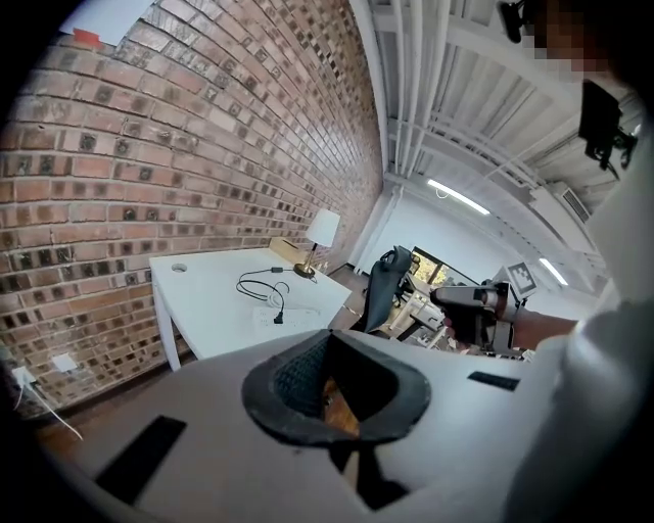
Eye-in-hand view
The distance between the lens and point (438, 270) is 3.6m.
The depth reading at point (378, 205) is 3.9m.
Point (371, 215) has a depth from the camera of 4.0m.
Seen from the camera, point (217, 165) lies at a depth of 0.5m.
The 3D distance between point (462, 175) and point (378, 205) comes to 2.1m.
